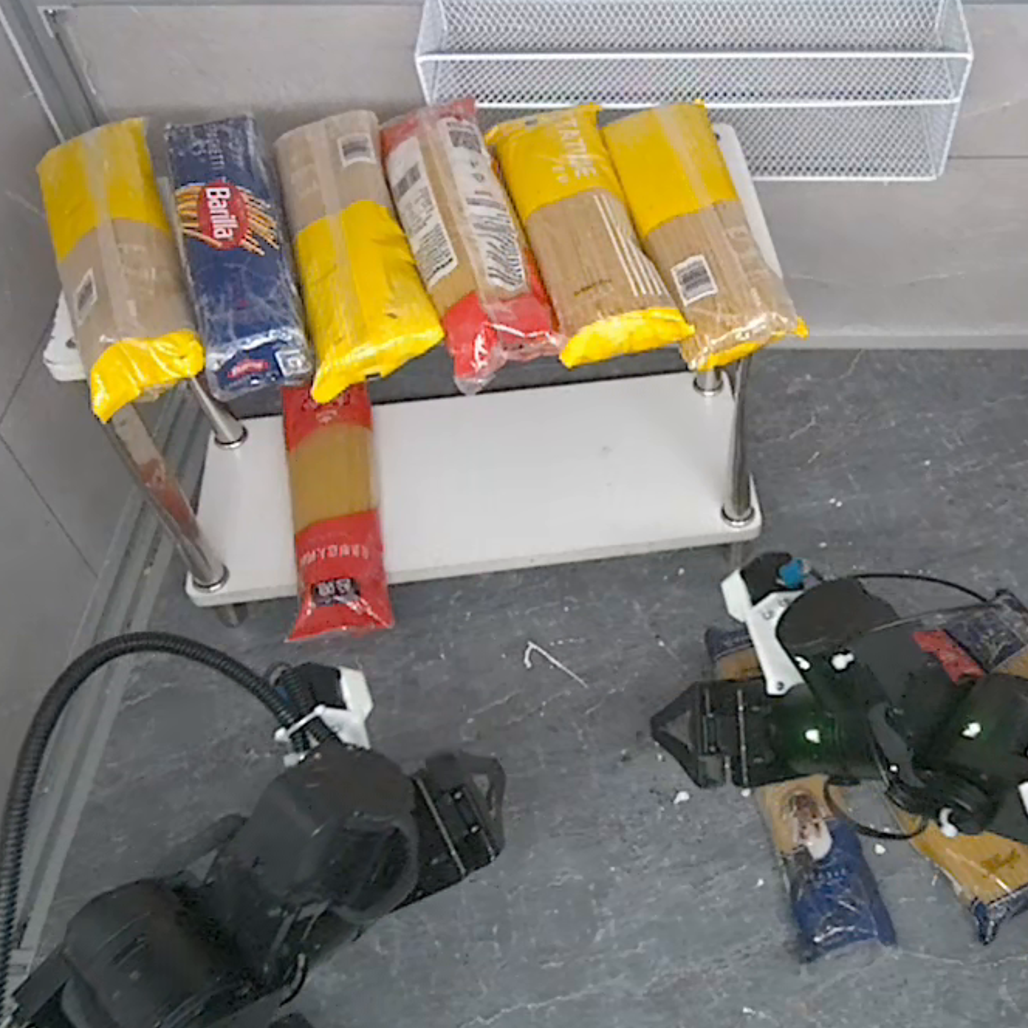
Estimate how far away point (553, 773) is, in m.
0.923
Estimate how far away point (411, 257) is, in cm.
77.8
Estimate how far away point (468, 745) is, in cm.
94.0
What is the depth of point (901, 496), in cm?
110.7
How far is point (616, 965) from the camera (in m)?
0.830
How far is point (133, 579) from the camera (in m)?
1.073
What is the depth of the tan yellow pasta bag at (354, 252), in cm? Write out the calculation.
Edge pixels: (292, 266), (415, 239)
Actual span ~ 8.5 cm
Span in the image = sqrt((415 - 292)**2 + (266 - 239)**2) = 126 px
Focal length ~ 1130 px
Distance = focal length * actual span / span in the image = 1130 * 8.5 / 126 = 76.2 cm
